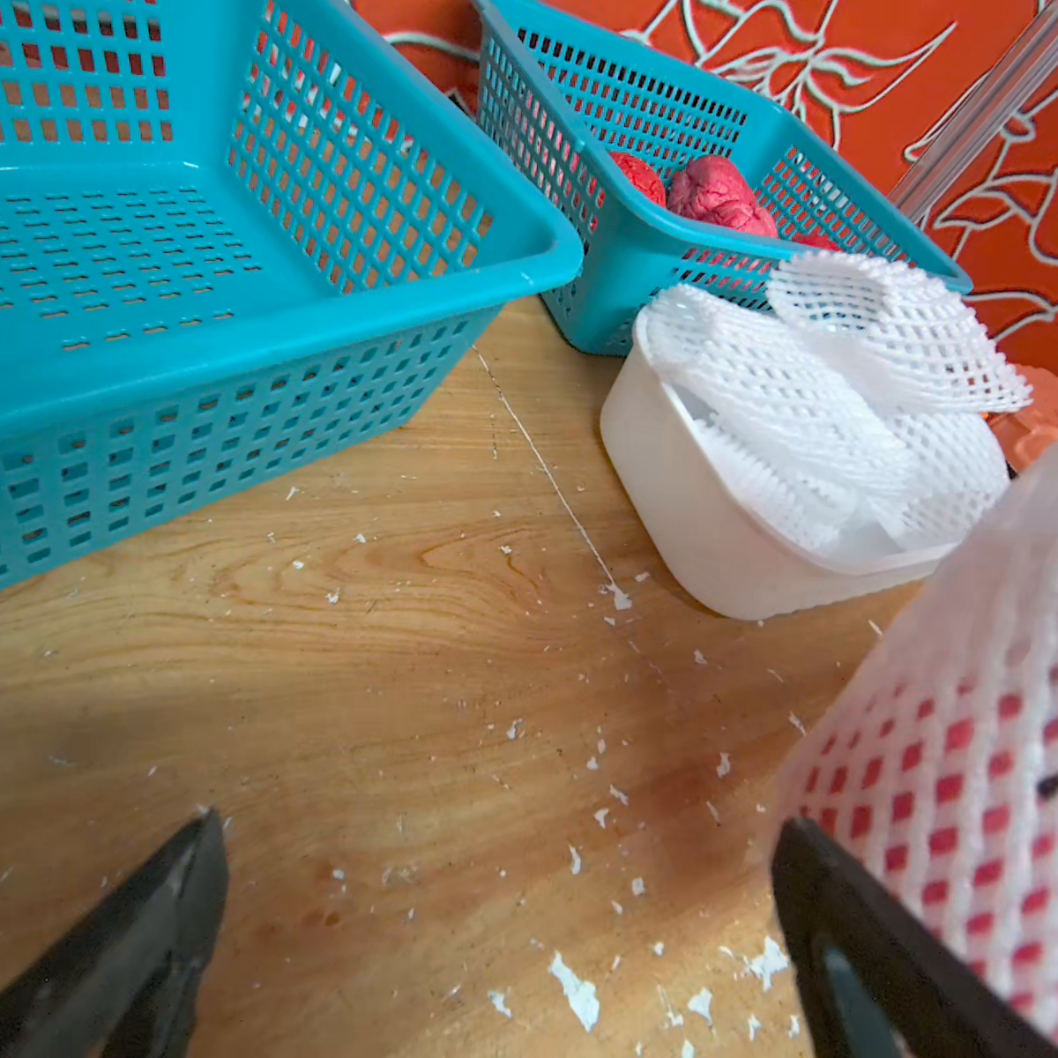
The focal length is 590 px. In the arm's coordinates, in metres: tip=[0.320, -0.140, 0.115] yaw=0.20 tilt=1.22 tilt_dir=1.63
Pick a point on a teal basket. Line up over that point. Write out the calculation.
Teal basket: at (63, 266)
Going straight down, the gripper lands at: (373, 943)
Error right in the image ≈ -0.170 m
Error up in the image ≈ 0.217 m
Image right, in the arm's axes = (cos(yaw), sin(yaw)) = (cos(0.20), sin(0.20)) = (0.980, 0.199)
Image up, in the arm's axes = (-sin(yaw), cos(yaw)) = (-0.199, 0.980)
Move = error right · image right + error up · image up = -0.170 · (0.980, 0.199) + 0.217 · (-0.199, 0.980) = (-0.210, 0.179) m
New position = tip + move = (0.320, -0.140) + (-0.210, 0.179) = (0.110, 0.039) m
Distance to move = √((-0.210)² + 0.179²) = 0.276 m
Already lined up (within 0.02 m)? 0.276 ≥ 0.02, so no
